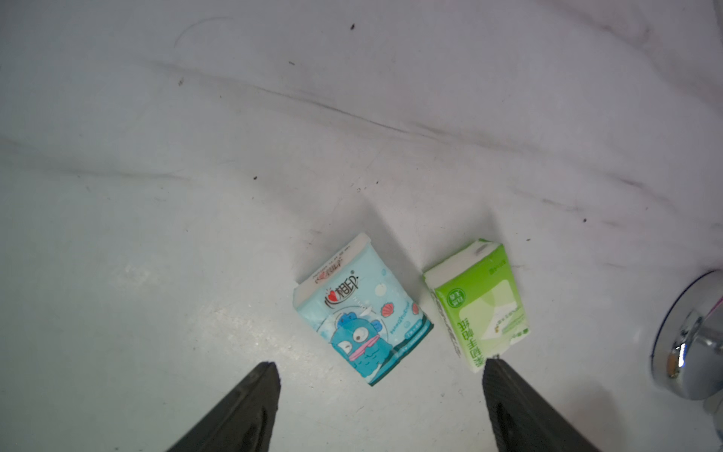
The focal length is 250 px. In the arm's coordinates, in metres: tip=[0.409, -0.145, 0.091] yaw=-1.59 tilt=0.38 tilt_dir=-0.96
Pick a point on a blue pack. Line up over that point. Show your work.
Blue pack: pixel (352, 302)
Going straight down, the gripper lands at: (344, 305)
Offset right in the image ≈ 0.004 m
Offset up in the image ≈ 0.001 m
Image right, in the arm's axes = (cos(yaw), sin(yaw)) = (cos(-1.59), sin(-1.59)) = (-0.019, -1.000)
Image up, in the arm's axes = (-sin(yaw), cos(yaw)) = (1.000, -0.019)
Move = offset right × image right + offset up × image up = 0.004 × (-0.019, -1.000) + 0.001 × (1.000, -0.019) = (0.001, -0.004) m
New position = tip + move = (0.409, -0.145) + (0.001, -0.004) = (0.410, -0.149) m
Length of the move = √(0.001² + (-0.004)²) = 0.004 m
Lined up before moving (within 0.02 m)? 0.004 < 0.02, so yes
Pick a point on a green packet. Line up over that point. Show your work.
Green packet: pixel (470, 283)
Going straight down, the gripper lands at: (344, 305)
Offset right in the image ≈ 0.079 m
Offset up in the image ≈ 0.001 m
Image right, in the arm's axes = (cos(yaw), sin(yaw)) = (cos(-1.59), sin(-1.59)) = (-0.019, -1.000)
Image up, in the arm's axes = (-sin(yaw), cos(yaw)) = (1.000, -0.019)
Move = offset right × image right + offset up × image up = 0.079 × (-0.019, -1.000) + 0.001 × (1.000, -0.019) = (-0.001, -0.079) m
New position = tip + move = (0.409, -0.145) + (-0.001, -0.079) = (0.408, -0.224) m
Length of the move = √((-0.001)² + (-0.079)²) = 0.079 m
Lined up before moving (within 0.02 m)? 0.079 ≥ 0.02, so no
